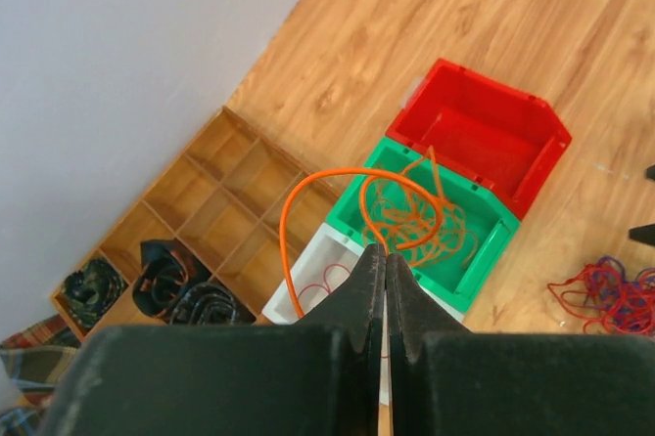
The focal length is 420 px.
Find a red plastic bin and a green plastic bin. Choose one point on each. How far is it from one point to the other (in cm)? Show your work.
Red plastic bin: pixel (494, 132), depth ≈ 54.6 cm
Green plastic bin: pixel (468, 277), depth ≈ 45.5 cm
Difference across the image ≈ 17.9 cm
Depth difference = 54.6 − 45.5 = 9.1 cm
Total distance = √(difference across the image² + depth difference²) = √(17.9² + 9.1²) = 20.1 cm
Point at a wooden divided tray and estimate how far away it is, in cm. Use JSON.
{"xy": [209, 205], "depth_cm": 56.3}
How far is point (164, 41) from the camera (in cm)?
53.1
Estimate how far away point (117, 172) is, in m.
0.56
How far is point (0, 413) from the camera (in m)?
0.56
